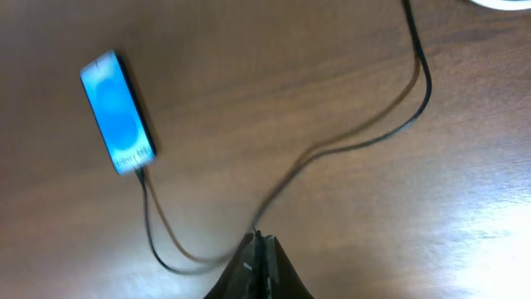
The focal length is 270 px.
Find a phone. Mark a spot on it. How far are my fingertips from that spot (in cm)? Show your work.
Where the fingertips would meet: pixel (262, 248), depth ≈ 9.5 cm
Phone: pixel (105, 81), depth ≈ 38.1 cm
Ahead = object depth - fingertip depth = 38.1 - 9.5 = 28.6 cm
Right of the fingertips ≈ -22.4 cm
Down from the fingertips ≈ -13.1 cm
Distance = √(ahead² + right² + down²) = √(28.6² + (-22.4)² + (-13.1)²) = 38.6 cm
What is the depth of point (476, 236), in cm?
27.5
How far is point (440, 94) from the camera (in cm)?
27.3
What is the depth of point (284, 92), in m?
0.318
